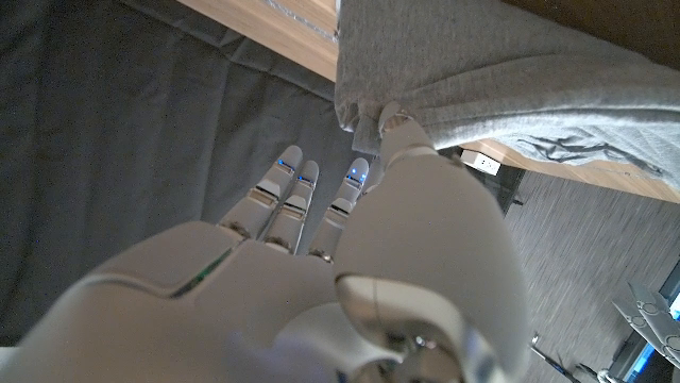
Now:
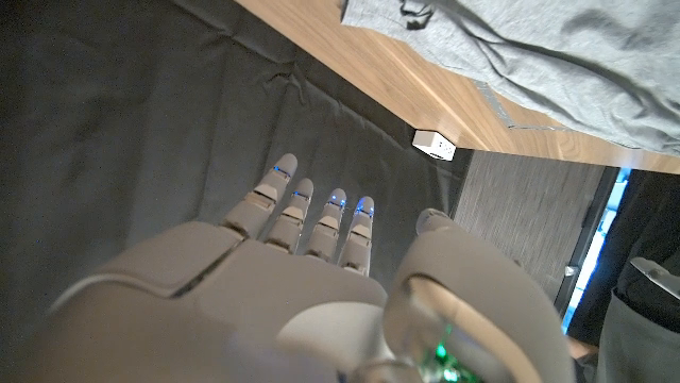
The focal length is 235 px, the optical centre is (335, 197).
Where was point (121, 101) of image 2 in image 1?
[284, 141]
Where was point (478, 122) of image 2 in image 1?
[506, 151]
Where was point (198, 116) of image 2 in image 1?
[315, 147]
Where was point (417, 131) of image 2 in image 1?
[464, 150]
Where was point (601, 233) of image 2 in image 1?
out of view
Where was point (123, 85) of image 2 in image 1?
[286, 134]
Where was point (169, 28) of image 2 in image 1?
[307, 104]
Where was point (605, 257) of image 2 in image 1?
out of view
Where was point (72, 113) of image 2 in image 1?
[266, 148]
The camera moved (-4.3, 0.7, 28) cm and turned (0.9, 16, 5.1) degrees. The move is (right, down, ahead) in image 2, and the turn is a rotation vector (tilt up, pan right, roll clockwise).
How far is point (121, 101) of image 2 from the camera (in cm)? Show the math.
Match in image 1: (284, 141)
Lens distortion: small, but non-square pixels can throw off triangulation
Depth ≈ 32.2 cm
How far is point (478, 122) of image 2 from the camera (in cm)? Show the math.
Match in image 1: (506, 151)
Lens distortion: small
Without the rotation = (506, 151) rotated by (-0.9, -16, -5.1) degrees = (417, 151)
Disparity in x = 417 − 478 = -61 px
Pixels from centre = 417 − 335 = 82 px
Depth = (focal length × move right − pixels from centre × move ahead) ÷ disparity = (235 × (-4.3) − 82 × 28) ÷ (-61) = (-1010.5 − 2296) ÷ (-61) = -3306.5 ÷ (-61) = 54.2 cm
